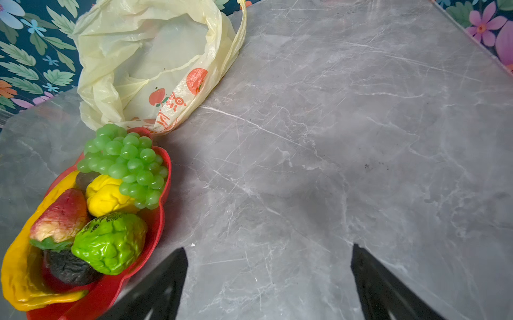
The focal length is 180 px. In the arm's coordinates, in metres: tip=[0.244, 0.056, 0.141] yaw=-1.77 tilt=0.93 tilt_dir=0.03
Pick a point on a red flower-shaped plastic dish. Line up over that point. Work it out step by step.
Red flower-shaped plastic dish: at (86, 309)
Going straight down, the gripper lands at: (297, 252)
Gap right in the picture: about -0.235 m
Gap up in the picture: about -0.058 m
Picture right, in the arm's axes = (cos(yaw), sin(yaw)) = (cos(-1.77), sin(-1.77)) = (-0.198, -0.980)
Picture up, in the arm's axes = (-sin(yaw), cos(yaw)) = (0.980, -0.198)
Move = gap right * picture right + gap up * picture up = -0.235 * (-0.198, -0.980) + (-0.058) * (0.980, -0.198) = (-0.010, 0.242) m
Goal = tip + move = (0.244, 0.056) + (-0.010, 0.242) = (0.234, 0.298) m
Length of the move = sqrt((-0.010)^2 + 0.242^2) = 0.242 m
Lined up already (within 0.02 m)? 0.242 >= 0.02, so no
